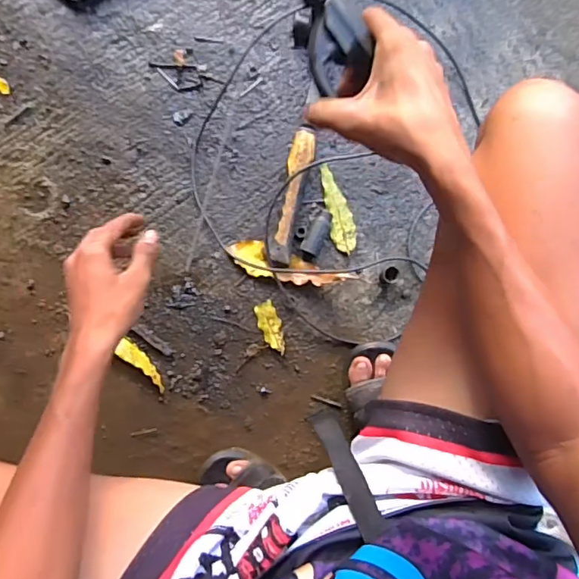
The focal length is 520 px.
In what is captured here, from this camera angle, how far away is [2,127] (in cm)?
70.8

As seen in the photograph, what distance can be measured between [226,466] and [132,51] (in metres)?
0.563

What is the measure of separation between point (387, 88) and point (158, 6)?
0.477m

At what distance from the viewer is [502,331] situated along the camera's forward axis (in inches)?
14.47

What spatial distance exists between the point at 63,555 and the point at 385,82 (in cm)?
41.2

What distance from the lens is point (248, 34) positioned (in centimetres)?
72.9

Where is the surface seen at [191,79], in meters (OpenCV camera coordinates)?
(-0.128, -0.276, 0.724)

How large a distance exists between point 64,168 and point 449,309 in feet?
1.788

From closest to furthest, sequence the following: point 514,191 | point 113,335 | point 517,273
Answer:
point 517,273 → point 514,191 → point 113,335

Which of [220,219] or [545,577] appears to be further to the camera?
[220,219]

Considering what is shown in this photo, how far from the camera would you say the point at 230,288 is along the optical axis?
2.375 ft

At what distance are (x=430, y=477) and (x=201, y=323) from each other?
0.395 m

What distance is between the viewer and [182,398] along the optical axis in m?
0.722

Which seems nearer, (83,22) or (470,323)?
(470,323)

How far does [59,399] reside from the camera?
43.0 centimetres

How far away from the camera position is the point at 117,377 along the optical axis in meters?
0.713

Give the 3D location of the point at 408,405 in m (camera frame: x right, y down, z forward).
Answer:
(0.108, 0.106, 0.455)

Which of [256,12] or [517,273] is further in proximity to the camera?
[256,12]

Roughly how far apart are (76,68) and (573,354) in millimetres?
676

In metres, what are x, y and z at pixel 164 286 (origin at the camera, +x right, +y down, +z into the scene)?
(-0.167, -0.002, 0.722)

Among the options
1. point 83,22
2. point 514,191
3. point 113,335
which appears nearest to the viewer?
point 514,191

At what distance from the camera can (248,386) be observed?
0.729 meters

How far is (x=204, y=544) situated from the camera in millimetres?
437
